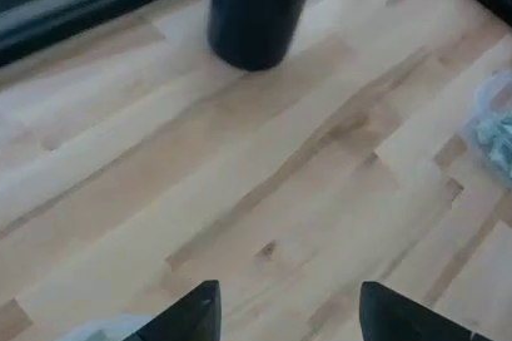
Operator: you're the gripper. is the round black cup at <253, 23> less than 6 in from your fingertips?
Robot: nope
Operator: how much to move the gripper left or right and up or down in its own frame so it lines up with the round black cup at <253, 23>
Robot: left: 0.5 in, up: 4.1 in
